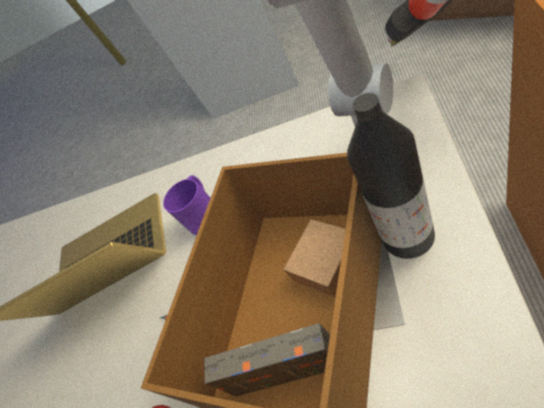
<question>Tell me the distance from the viewpoint to pixel (317, 79).
A) 713 mm
B) 1231 mm
C) 2126 mm
D) 413 mm</question>
<answer>C)</answer>
<question>Am I right that the mug at (183, 198) is closer to the camera than the laptop at (95, 266), or not?
A) Yes
B) No</question>
<answer>B)</answer>
<question>Estimate the camera's range to the bottle at (390, 179).
A) 315 mm
B) 489 mm</question>
<answer>B)</answer>
<question>Find the depth of the box at (318, 257).
A) 1398 mm
B) 663 mm
C) 963 mm
D) 2029 mm</question>
<answer>B)</answer>
